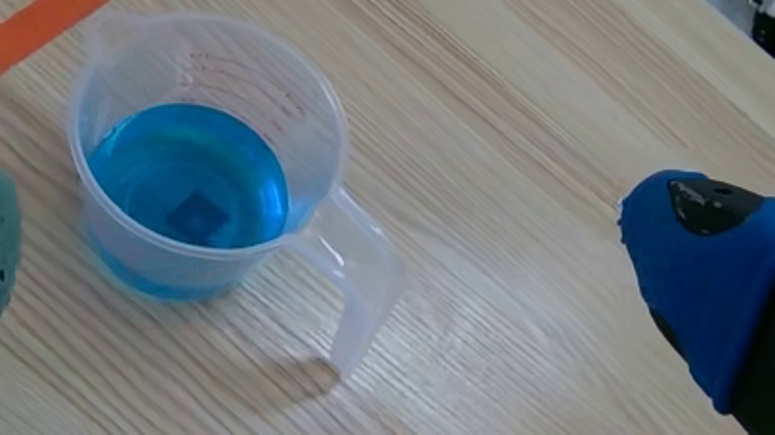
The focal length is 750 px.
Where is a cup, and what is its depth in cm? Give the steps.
Location: (188, 60)
Endpoints: (183, 298), (290, 47)
Span in the image = √((290 - 183)² + (298 - 47)²) = 273 px
Actual span ≈ 10.2 cm
Depth = focal length × actual span / span in the image = 750 × 10.2 / 273 = 28.0 cm
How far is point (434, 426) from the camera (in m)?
0.327
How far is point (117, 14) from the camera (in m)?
0.352
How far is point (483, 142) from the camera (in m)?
0.405
